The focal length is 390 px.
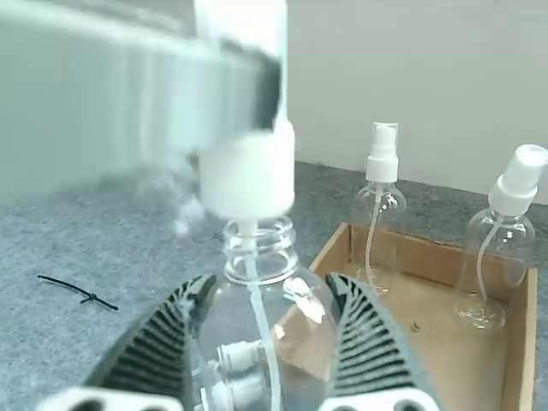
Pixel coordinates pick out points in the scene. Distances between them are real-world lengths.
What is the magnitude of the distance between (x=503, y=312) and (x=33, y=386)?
1.175 ft

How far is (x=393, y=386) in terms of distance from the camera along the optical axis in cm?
7.9

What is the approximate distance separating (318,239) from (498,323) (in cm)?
17.4

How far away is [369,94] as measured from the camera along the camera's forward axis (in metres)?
0.454

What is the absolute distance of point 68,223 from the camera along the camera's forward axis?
18.33 inches

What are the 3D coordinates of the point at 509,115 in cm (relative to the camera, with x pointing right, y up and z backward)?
(22.9, 9.2, -39.3)

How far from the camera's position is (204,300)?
0.107 m

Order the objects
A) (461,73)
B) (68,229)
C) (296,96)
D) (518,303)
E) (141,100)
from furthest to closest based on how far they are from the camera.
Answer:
(296,96), (68,229), (461,73), (518,303), (141,100)

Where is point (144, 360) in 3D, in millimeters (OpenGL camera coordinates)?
(-31, -34, -85)

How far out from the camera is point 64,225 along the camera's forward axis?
1.518 ft

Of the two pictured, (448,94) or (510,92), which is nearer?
(510,92)

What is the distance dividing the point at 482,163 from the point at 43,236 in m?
0.505

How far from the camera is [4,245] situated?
0.440m

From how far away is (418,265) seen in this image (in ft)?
1.105

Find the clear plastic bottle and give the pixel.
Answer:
[256, 317]

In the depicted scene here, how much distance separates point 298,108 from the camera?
1.683 feet

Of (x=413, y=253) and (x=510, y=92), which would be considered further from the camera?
(x=510, y=92)

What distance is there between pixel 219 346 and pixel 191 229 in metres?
0.345
